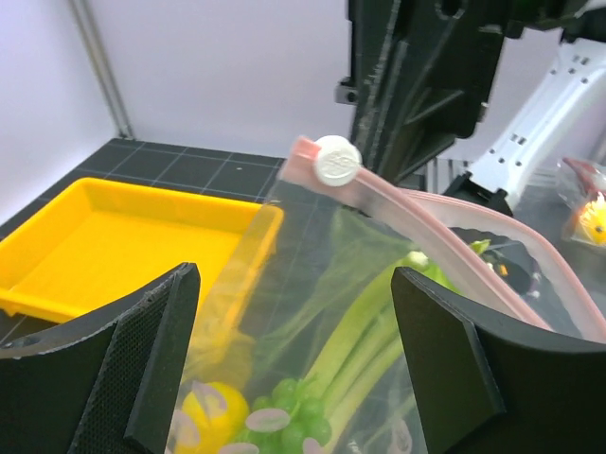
Find the distance between pixel 518,212 and the camera.
62.6 cm

Estimate, in the real 3D scene, the distance from pixel 176,27 to pixel 184,14.
3.3 cm

Which would the camera see as farther away: pixel 447,119 or pixel 453,247?
pixel 447,119

Tell me the distance from the camera to pixel 176,27.
71.7 cm

Give me the depth of pixel 472,314.
9.2 cm

